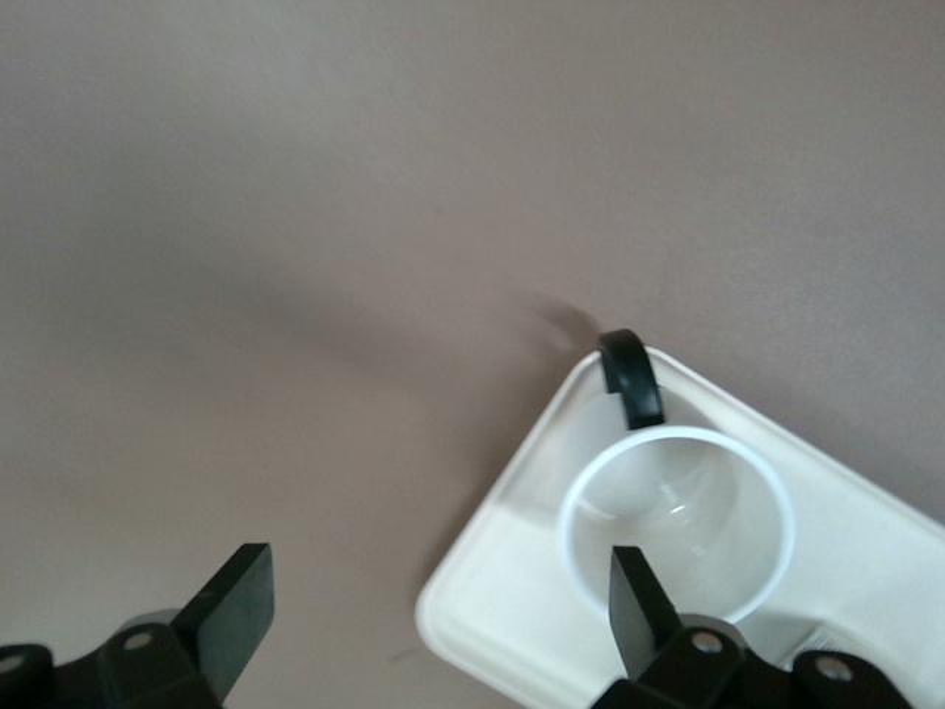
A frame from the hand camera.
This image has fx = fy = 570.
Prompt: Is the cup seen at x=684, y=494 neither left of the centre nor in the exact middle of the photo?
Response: Yes

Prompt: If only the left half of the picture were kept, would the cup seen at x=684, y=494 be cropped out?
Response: Yes

